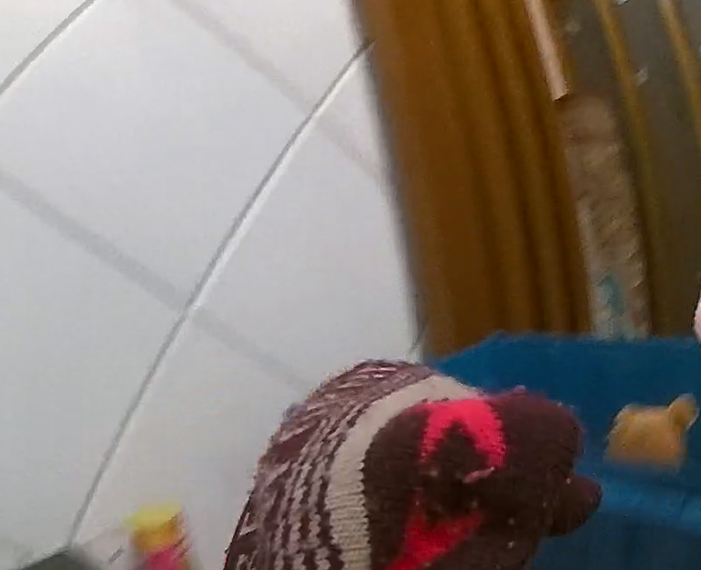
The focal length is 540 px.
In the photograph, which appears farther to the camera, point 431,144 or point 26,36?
point 431,144

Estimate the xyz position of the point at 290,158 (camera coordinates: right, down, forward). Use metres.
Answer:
(-0.100, -0.218, 0.904)

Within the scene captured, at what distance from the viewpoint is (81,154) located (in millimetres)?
684

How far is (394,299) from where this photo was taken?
102.8 centimetres

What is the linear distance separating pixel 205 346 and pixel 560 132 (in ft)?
3.12

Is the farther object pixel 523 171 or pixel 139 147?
pixel 523 171

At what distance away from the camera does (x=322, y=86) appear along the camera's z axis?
96.3 cm

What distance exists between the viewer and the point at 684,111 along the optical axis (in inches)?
53.66

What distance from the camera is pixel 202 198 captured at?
0.80 meters

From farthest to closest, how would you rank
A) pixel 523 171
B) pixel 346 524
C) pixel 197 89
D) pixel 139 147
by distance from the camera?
pixel 523 171 > pixel 197 89 > pixel 139 147 > pixel 346 524

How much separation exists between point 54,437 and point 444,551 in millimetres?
696

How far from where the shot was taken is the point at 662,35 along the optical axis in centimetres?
136.0

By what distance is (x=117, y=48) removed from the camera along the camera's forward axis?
72.4 cm

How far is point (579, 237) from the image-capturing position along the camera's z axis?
1.21 meters

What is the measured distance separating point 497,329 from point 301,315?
15.35 inches

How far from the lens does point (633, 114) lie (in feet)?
4.79

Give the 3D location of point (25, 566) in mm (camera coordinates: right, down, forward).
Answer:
(-425, 342, 537)

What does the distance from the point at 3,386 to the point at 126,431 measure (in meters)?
0.19

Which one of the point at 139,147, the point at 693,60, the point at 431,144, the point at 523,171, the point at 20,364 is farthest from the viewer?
the point at 693,60

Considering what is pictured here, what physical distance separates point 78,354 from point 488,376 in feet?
2.06

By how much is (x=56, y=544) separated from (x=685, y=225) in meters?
1.74

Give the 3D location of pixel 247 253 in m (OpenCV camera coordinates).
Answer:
(-0.158, -0.052, 0.838)

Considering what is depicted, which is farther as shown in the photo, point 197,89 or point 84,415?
point 197,89
